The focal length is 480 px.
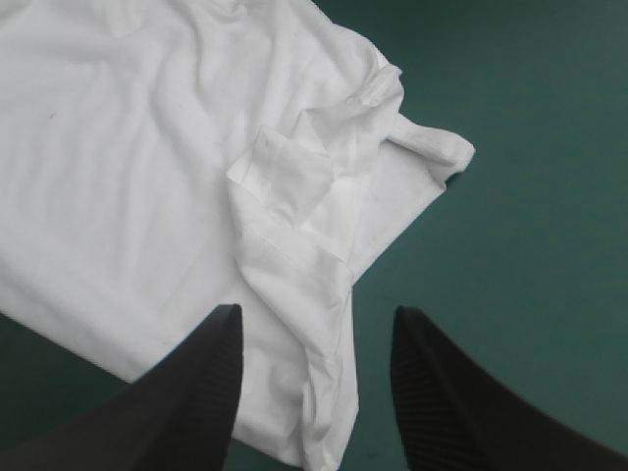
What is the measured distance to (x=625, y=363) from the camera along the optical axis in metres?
0.341

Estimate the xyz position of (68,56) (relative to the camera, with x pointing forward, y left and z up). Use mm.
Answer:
(402, 201, 129)

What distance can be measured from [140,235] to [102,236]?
0.089 ft

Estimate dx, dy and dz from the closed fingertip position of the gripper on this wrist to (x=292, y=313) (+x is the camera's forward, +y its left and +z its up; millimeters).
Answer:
(199, 14, -35)

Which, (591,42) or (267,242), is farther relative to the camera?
(591,42)

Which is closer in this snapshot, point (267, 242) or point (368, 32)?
point (267, 242)

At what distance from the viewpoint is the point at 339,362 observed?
0.312m

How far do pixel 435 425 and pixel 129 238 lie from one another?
312 millimetres

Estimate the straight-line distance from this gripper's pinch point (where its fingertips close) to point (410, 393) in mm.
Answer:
28

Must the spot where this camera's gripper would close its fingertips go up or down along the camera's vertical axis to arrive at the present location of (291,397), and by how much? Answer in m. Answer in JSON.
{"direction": "down", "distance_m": 0.089}

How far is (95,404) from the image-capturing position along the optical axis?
1.060 feet

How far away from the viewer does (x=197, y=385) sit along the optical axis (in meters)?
0.082

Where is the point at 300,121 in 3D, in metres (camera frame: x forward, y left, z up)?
(0.355, 0.009, 0.067)

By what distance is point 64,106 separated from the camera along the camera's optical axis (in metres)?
0.388

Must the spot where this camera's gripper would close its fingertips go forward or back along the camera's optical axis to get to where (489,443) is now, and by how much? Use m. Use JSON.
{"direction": "back", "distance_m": 0.056}

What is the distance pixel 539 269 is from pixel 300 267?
17.8 centimetres

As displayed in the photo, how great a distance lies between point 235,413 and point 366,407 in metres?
0.239

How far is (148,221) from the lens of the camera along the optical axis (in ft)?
1.185

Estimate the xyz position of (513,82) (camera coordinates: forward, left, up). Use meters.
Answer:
(0.414, -0.170, 0.110)

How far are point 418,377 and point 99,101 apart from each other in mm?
371

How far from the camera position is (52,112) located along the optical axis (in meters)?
0.387

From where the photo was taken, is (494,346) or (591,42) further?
(591,42)

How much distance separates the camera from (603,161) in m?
0.392

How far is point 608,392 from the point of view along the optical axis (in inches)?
13.17

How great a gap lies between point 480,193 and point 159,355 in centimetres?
26.4
